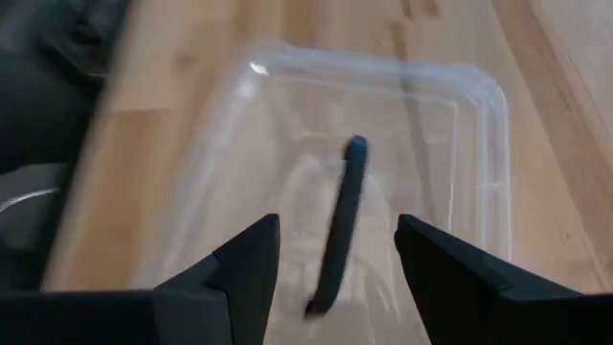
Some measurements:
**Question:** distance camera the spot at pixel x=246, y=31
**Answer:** 26.7 cm

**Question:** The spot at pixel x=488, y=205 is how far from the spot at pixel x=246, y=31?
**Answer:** 23.1 cm

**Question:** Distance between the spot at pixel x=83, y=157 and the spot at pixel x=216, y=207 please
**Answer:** 11.4 cm

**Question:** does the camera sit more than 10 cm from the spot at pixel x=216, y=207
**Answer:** yes

